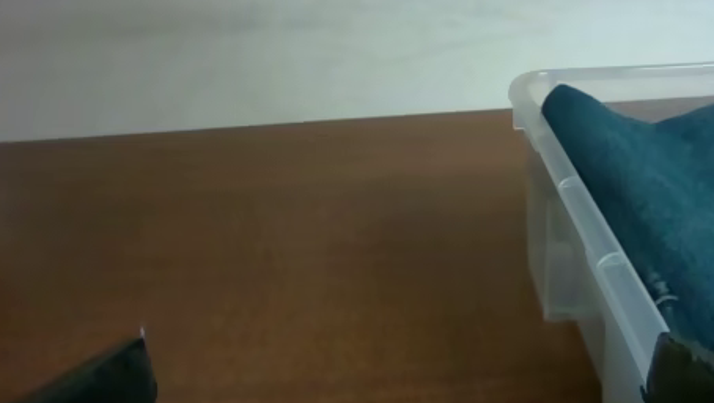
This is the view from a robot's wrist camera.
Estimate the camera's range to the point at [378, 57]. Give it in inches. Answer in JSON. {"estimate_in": 23.0}
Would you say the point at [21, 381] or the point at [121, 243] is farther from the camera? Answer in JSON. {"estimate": "point at [121, 243]"}
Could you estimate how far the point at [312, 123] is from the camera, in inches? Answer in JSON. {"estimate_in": 24.7}
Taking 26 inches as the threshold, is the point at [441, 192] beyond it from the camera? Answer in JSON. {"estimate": false}
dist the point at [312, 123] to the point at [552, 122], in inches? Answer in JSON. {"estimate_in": 16.0}
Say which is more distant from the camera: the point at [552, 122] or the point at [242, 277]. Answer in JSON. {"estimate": "point at [242, 277]"}
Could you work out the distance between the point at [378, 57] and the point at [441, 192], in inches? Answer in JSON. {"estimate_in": 8.1}
